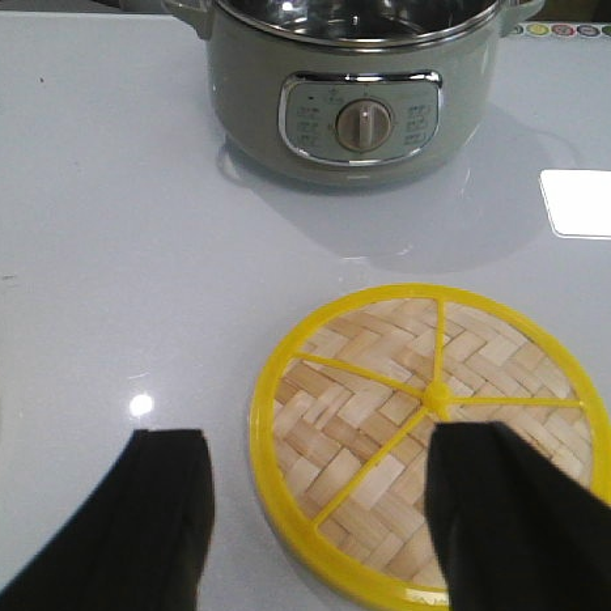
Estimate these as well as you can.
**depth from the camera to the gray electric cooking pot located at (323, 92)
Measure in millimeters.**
460

